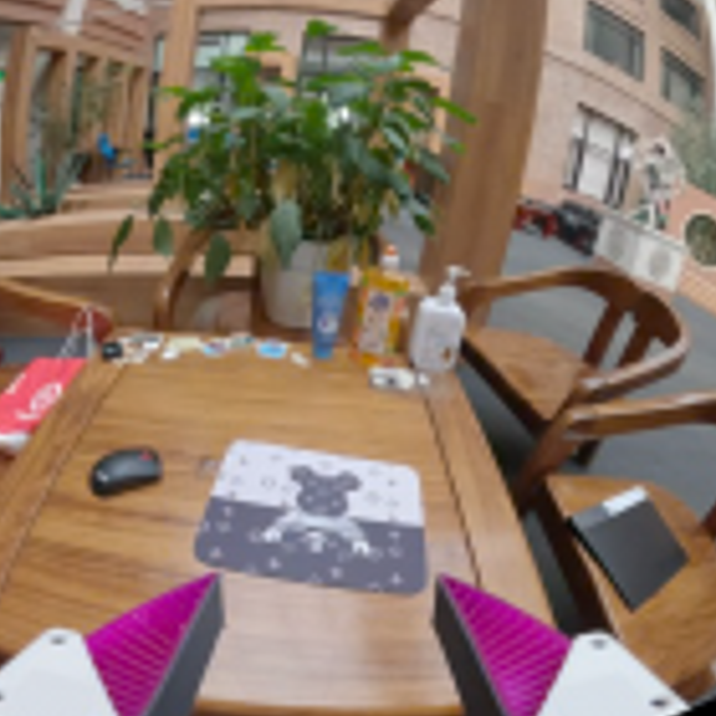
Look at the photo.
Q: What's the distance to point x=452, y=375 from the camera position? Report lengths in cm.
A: 85.0 centimeters
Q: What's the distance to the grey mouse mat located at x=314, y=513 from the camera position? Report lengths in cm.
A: 49.4 centimeters
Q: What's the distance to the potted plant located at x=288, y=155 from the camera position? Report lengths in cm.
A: 106.3 centimeters
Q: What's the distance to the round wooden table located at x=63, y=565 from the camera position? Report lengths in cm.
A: 35.5 centimeters
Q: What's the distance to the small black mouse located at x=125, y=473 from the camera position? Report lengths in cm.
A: 46.6 centimeters
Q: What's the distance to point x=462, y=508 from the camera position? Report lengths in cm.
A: 54.0 centimeters
